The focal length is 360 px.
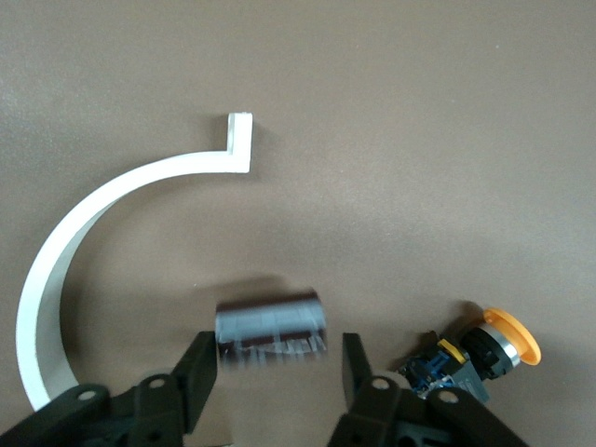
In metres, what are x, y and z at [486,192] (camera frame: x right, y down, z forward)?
(0.111, -0.021, 0.215)

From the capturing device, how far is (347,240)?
7.69 inches

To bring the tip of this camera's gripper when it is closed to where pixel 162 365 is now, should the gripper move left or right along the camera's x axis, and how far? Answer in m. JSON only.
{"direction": "left", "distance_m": 0.058}

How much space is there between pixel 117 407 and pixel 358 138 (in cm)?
15.6

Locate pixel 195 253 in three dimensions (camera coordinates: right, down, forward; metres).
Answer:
(-0.051, 0.013, 0.174)

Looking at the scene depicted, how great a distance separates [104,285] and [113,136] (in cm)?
6.8

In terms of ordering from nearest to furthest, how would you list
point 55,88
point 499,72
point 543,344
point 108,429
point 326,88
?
point 108,429, point 55,88, point 326,88, point 499,72, point 543,344

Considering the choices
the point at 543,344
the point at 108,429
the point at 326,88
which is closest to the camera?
the point at 108,429

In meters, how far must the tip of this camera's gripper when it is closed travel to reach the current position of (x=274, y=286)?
0.039

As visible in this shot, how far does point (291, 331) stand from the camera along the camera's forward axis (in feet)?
0.519

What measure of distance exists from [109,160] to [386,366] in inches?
7.18

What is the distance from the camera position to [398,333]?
0.211 meters

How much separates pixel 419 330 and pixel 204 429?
0.132 meters

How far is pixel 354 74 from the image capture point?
18.6 cm

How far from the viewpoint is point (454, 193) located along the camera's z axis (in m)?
0.210

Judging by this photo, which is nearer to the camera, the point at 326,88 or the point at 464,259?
the point at 326,88

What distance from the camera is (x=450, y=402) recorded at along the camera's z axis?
0.102 metres

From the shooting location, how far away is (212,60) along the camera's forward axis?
0.547ft

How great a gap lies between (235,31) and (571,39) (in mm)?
201

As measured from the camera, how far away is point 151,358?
175 mm

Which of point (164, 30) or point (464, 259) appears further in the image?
point (464, 259)

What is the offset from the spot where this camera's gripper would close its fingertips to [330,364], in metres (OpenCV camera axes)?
(0.027, 0.014, 0.037)

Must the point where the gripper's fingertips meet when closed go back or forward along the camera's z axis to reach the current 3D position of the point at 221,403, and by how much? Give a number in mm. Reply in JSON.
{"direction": "forward", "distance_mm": 23}

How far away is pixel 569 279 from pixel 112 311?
0.277 m

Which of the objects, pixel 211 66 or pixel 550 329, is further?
pixel 550 329

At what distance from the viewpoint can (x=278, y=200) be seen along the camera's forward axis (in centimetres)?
18.2

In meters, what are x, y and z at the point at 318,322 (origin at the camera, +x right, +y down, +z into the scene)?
(0.008, 0.043, 0.163)
